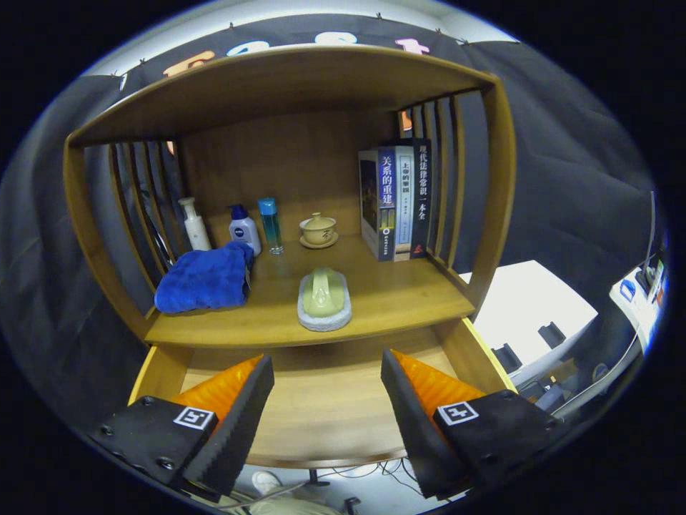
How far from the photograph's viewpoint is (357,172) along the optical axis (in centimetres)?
53.3

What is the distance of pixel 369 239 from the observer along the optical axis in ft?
1.731

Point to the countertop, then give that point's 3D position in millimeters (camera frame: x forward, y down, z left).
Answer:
(392, 300), at (354, 76, -78)

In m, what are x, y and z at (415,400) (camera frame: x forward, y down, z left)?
(0.081, 0.071, -0.033)

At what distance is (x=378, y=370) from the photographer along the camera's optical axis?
0.362 m

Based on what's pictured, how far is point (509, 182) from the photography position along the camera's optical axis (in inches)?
8.24

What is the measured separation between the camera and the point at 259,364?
11.9 centimetres

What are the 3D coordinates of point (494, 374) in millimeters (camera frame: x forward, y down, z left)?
(225, 174, -208)

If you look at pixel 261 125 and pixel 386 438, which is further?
pixel 261 125

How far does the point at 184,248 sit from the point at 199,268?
0.142 meters

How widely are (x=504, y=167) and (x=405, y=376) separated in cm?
27.1

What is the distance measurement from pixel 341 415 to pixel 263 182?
57.0 centimetres

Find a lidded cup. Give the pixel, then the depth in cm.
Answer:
(319, 229), 50.2 cm

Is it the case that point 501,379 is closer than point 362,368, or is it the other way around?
point 501,379

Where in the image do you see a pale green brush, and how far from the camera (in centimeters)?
(324,297), 30.0 centimeters

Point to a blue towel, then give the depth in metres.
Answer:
(204,280), 0.329 metres

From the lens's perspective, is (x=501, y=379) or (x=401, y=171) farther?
(x=401, y=171)

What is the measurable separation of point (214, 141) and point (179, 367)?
572 millimetres

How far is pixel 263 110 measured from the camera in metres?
0.366

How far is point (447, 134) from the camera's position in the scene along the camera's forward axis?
0.312 meters

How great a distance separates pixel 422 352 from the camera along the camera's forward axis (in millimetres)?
388
